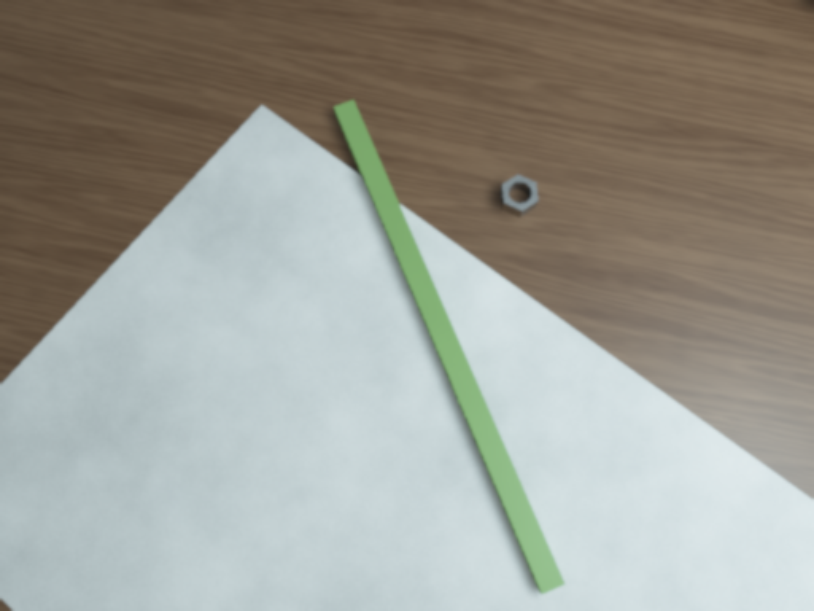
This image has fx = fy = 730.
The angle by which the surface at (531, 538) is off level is 0°.
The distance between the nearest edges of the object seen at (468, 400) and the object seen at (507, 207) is 1.8 inches.
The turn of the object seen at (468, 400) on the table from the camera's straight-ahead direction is 22°.
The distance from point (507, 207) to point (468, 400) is 3.7 inches.
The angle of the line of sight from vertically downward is 16°.
